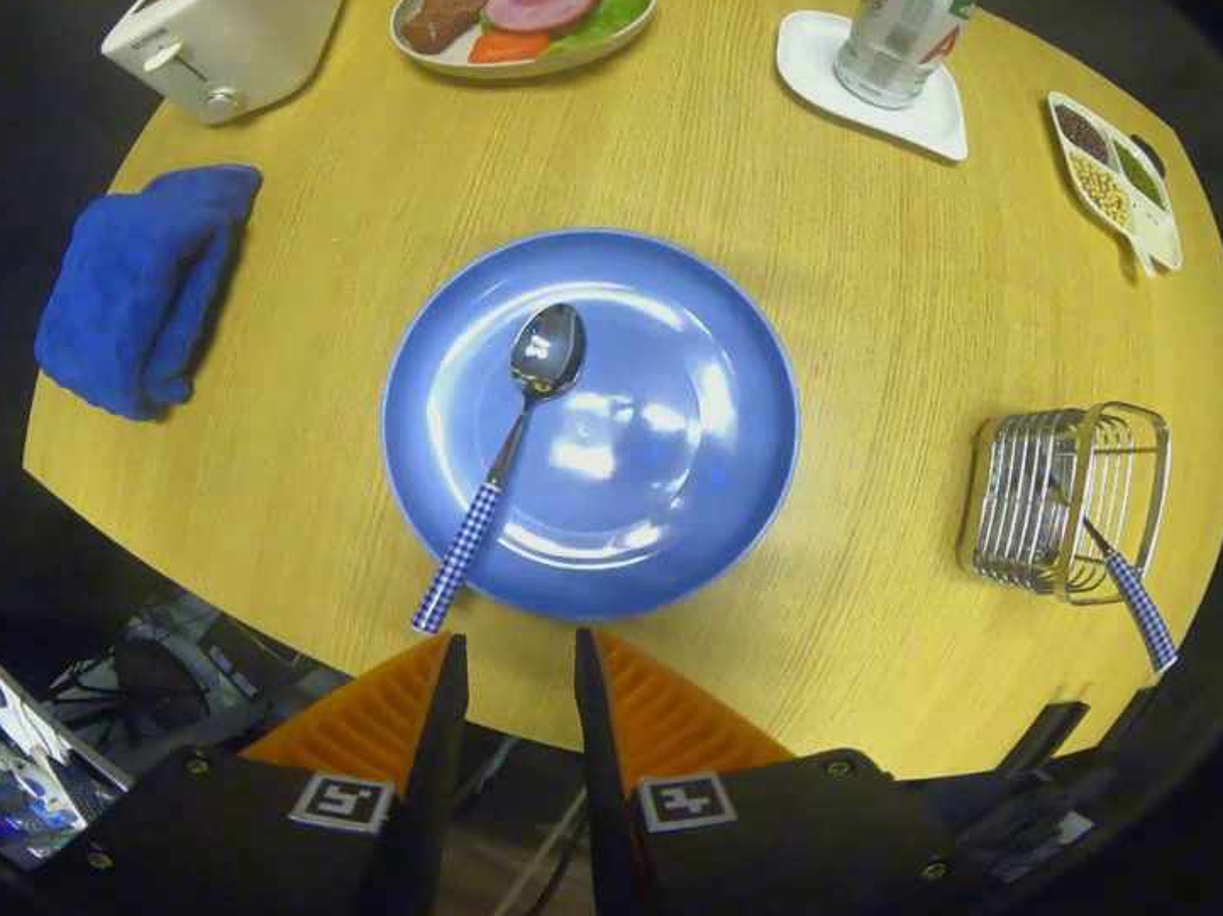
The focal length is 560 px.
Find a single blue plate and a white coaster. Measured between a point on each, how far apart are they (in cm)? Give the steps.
Single blue plate: pixel (700, 419), depth ≈ 26.8 cm
White coaster: pixel (813, 63), depth ≈ 27.1 cm
Gap across the image ≈ 30.8 cm
Depth gap = 27.1 - 26.8 = 0.3 cm
Distance = √(gap across the image² + depth gap²) = √(30.8² + 0.3²) = 30.8 cm
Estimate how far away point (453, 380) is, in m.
0.290
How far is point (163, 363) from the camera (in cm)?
30.2
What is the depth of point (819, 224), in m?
0.272
